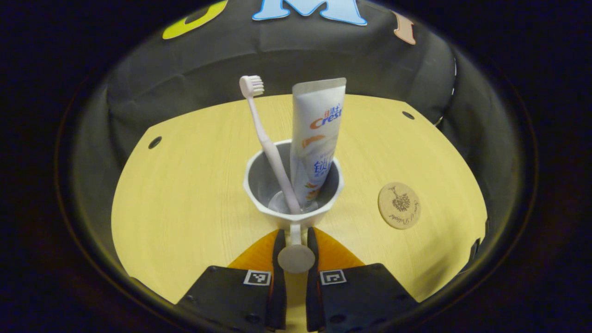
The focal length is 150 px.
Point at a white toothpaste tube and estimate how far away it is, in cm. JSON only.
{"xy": [317, 95], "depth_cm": 7.2}
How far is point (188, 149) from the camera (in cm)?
27.7
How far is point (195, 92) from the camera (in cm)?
35.6
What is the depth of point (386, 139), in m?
0.322
